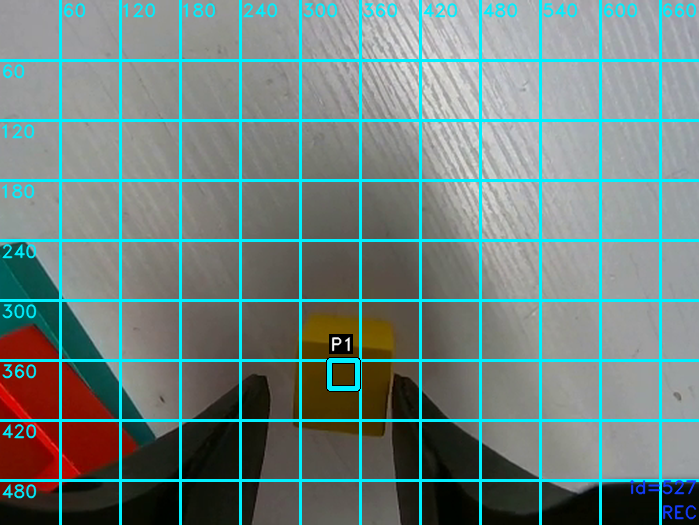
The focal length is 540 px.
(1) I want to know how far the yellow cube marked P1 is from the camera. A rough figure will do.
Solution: Around 139mm
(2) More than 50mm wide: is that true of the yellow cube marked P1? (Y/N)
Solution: N
